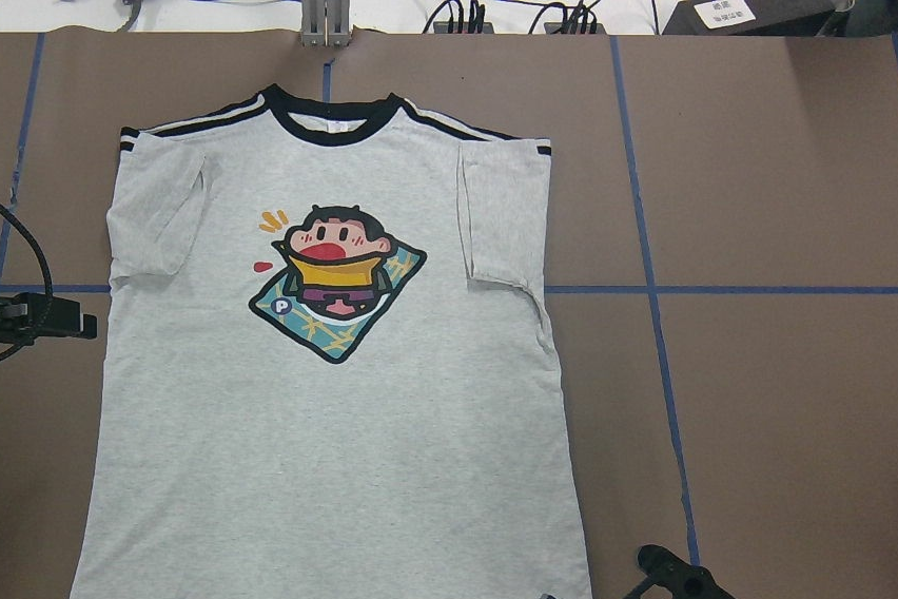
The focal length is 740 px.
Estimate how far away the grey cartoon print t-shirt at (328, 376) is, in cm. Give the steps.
Actual size ≈ 53.6 cm
Edges: (96, 370), (559, 381)
Apparent size = sqrt((559 - 96)^2 + (381 - 370)^2) = 463 px
Distance from the camera = focal length * actual size / apparent size = 740 * 53.6 / 463 = 85.7 cm
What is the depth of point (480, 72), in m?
1.025
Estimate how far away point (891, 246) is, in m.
0.932
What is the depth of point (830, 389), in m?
0.859
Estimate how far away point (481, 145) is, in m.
0.970
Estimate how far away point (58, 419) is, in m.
0.833
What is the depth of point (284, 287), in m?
0.896
